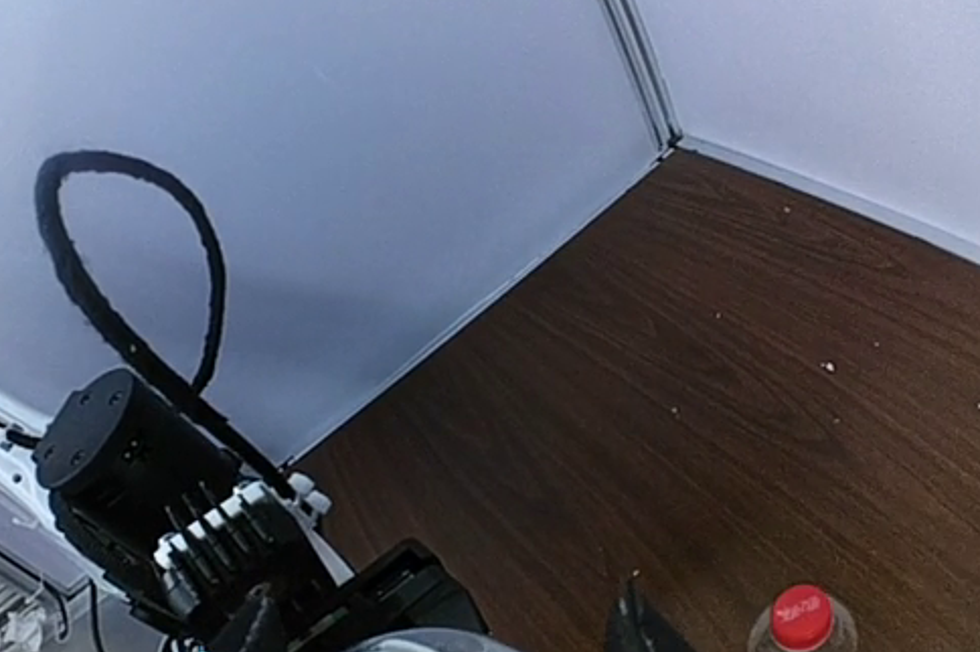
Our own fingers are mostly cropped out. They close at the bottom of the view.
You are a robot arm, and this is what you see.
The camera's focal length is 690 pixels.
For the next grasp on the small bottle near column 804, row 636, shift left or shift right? right
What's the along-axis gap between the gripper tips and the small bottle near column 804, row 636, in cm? 10.4
